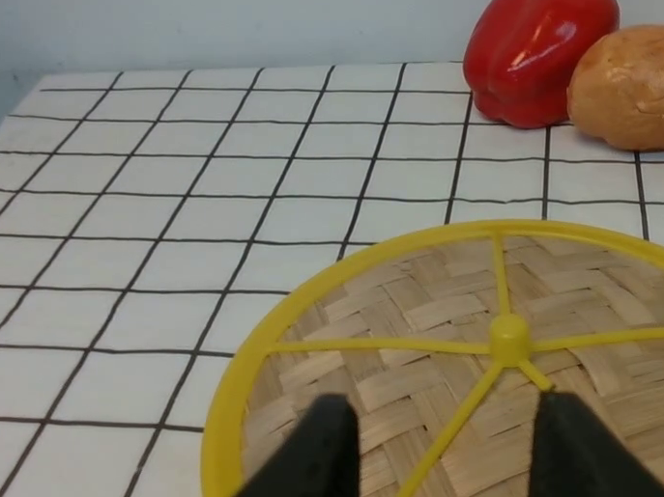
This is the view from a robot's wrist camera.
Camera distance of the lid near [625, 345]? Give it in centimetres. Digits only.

29.6

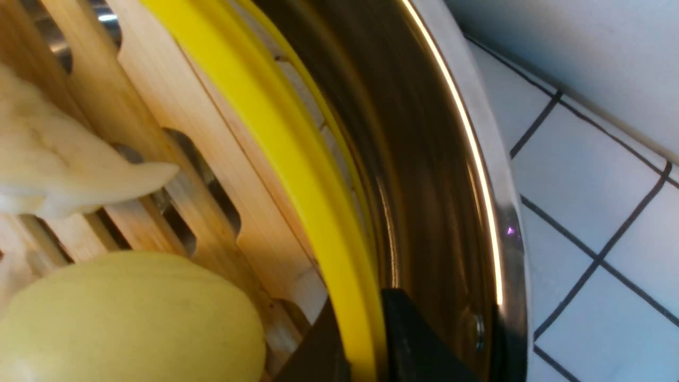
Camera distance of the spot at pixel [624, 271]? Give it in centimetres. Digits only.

16.6

